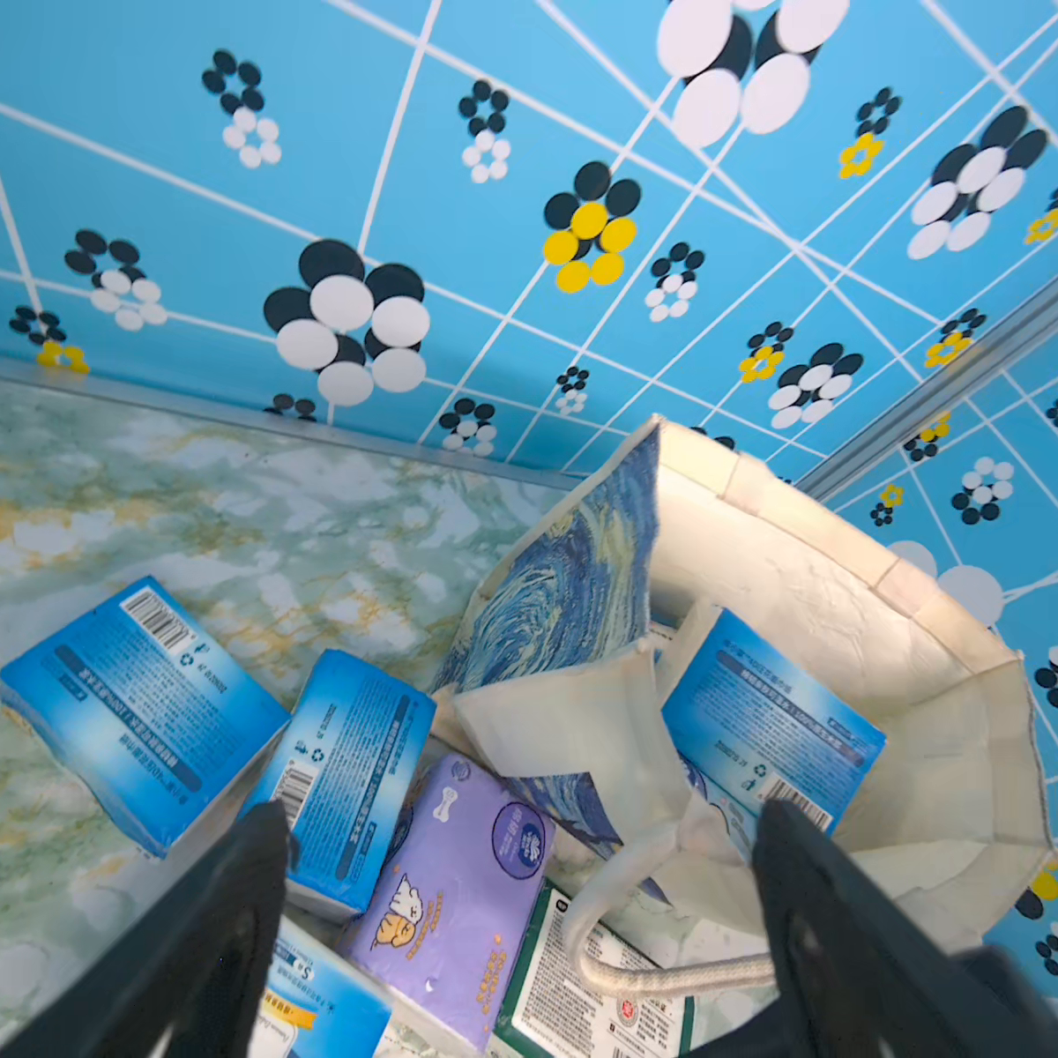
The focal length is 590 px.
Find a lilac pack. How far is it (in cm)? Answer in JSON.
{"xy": [439, 931], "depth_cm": 37.0}
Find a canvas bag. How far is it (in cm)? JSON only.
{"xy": [680, 526], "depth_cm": 42.8}
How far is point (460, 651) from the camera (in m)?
0.534
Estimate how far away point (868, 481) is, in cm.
89.3
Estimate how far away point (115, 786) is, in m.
0.323
